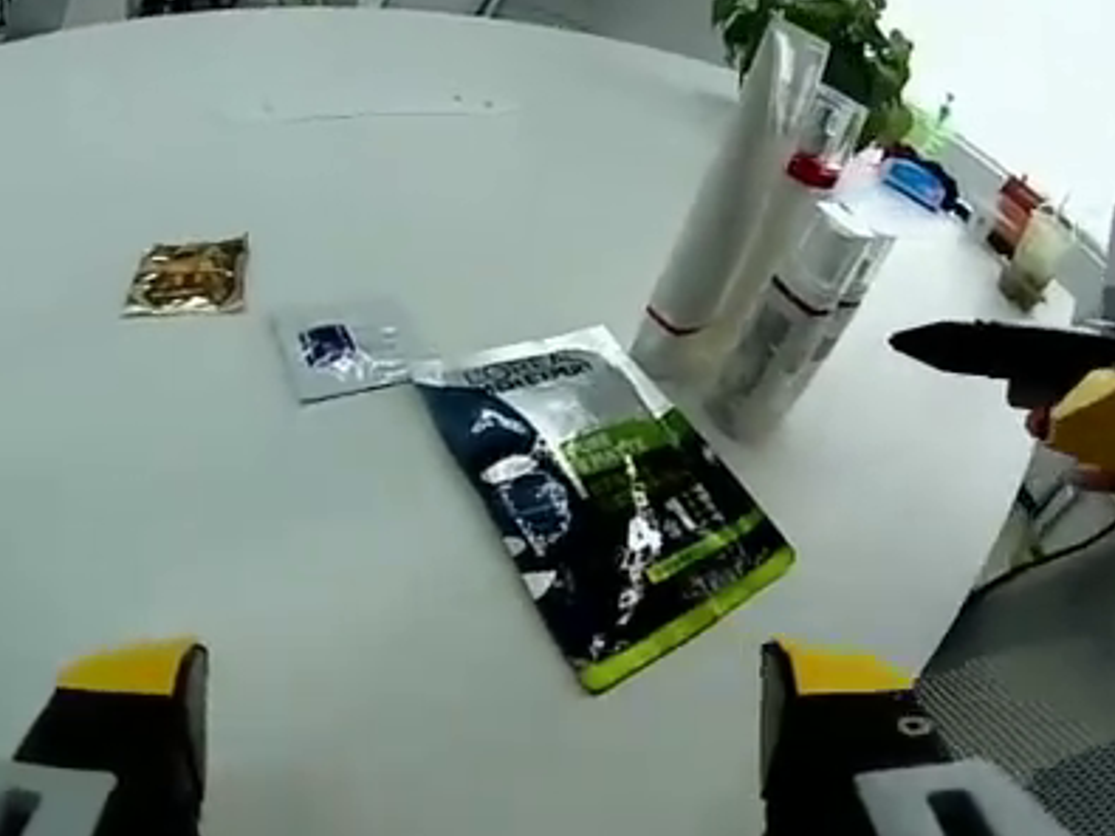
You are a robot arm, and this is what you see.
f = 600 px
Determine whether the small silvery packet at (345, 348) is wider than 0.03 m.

Yes.

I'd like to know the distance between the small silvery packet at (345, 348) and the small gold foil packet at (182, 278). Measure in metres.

0.105 m.

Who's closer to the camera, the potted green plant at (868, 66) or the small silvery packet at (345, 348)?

The small silvery packet.

